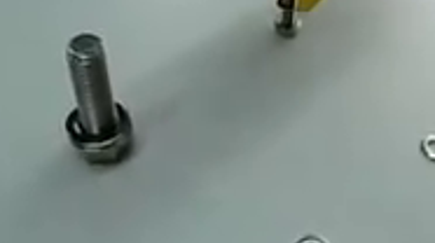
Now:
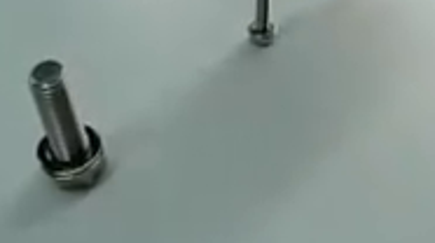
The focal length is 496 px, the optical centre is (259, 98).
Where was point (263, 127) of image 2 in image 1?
[285, 114]
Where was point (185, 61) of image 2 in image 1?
[210, 49]
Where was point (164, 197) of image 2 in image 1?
[189, 175]
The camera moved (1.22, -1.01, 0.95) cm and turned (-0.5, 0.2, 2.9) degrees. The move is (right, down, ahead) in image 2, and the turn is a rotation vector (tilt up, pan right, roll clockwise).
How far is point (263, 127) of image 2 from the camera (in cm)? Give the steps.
In image 1: (285, 114)
Lens distortion: small
With the camera's turn undone = (285, 114) rotated by (0.5, -0.2, -2.9) degrees = (284, 108)
Disparity in x = 284 - 263 = 21 px
Pixels from centre = 284 - 259 = 25 px
Depth = (focal length × move right - pixels from centre × move ahead) / disparity = (496 × 1.22 - 25 × 0.95) / 21 = (605.12 - 23.75) / 21 = 581.37 / 21 = 27.7 cm
